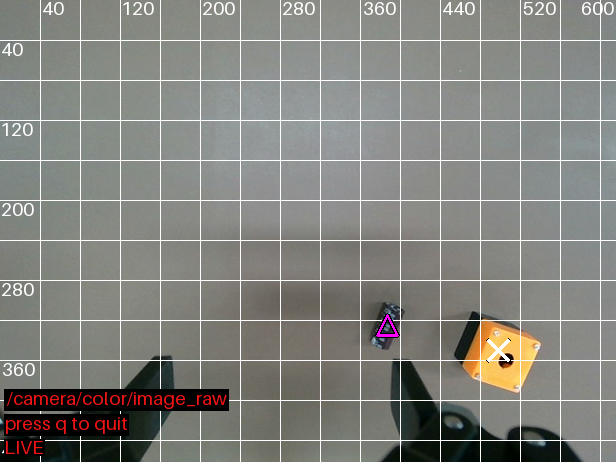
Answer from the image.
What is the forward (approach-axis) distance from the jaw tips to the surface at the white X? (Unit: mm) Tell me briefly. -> About 317 mm along the axis.
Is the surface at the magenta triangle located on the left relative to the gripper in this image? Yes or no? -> No
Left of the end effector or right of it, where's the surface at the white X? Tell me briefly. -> Right, no doubt.
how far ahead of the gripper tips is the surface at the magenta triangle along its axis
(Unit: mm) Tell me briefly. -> Around 350 mm forward.
